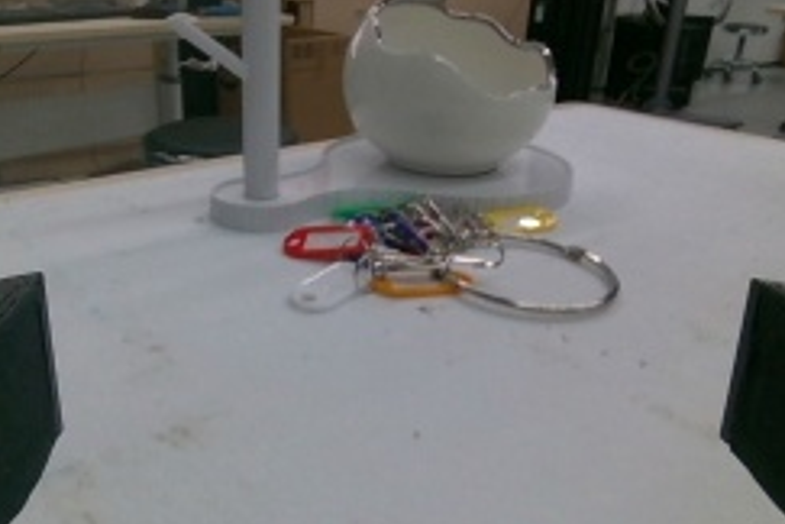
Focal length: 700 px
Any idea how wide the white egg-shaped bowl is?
12.5 centimetres
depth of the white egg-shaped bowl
39.9 centimetres
